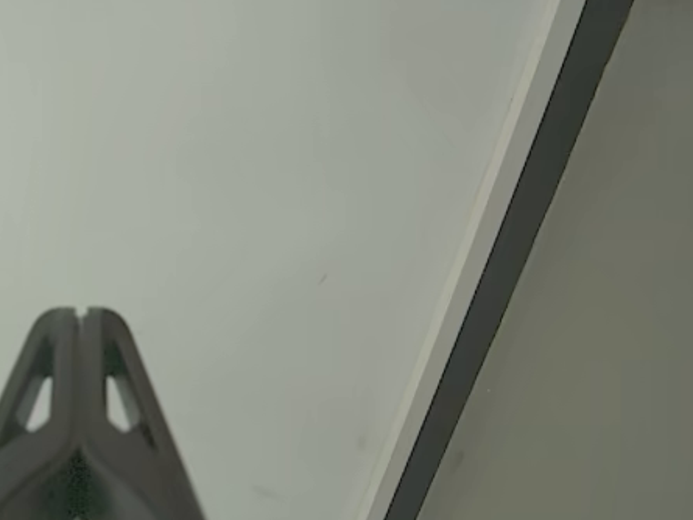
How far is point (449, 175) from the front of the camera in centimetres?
75.9

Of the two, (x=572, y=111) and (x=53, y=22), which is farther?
(x=572, y=111)

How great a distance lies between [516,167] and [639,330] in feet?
0.558

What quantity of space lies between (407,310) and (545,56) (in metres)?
0.261

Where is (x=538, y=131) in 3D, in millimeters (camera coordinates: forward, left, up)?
(753, -158, 112)

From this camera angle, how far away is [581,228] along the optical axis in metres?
0.780

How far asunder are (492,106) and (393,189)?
0.350 feet

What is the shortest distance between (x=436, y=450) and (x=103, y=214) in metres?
0.480

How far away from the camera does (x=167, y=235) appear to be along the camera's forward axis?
687mm

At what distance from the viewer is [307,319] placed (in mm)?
784

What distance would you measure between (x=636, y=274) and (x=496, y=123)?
16.9 cm

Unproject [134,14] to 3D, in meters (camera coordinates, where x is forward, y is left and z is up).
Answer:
(0.586, 0.161, 0.195)

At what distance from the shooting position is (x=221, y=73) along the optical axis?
63.5 centimetres

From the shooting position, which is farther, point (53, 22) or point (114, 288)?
point (114, 288)

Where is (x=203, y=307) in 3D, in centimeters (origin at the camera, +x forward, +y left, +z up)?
(73.6, 13.4, -4.5)

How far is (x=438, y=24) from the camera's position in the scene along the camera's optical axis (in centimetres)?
68.6

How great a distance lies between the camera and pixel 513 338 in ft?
2.788

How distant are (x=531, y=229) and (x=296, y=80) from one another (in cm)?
28.6

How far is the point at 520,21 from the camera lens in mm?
711

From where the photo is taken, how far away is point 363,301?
795mm

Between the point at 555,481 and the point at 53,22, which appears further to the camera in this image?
the point at 555,481
